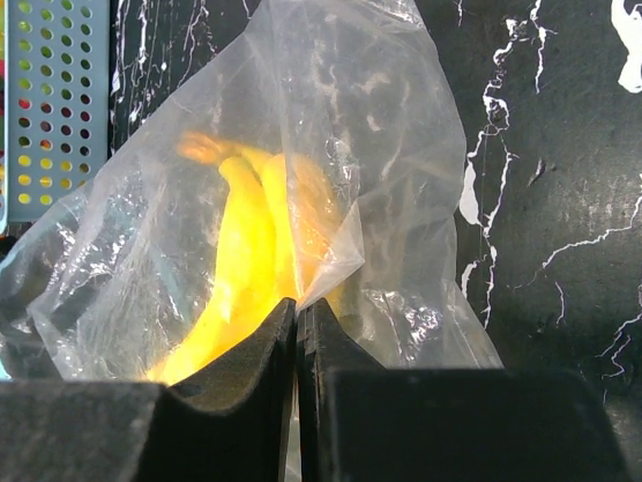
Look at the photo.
> please estimate depth for the spot at (577, 288)
168 mm
> Give me the depth of the spot at (625, 474).
32 mm
> what is distance of the spot at (537, 117) to the camera
178 mm
> Next: the spot at (8, 7) or the spot at (505, 299), which is closer to the camera?
the spot at (505, 299)
> Straight-line distance, the spot at (8, 7) to the spot at (625, 474)?
448 mm
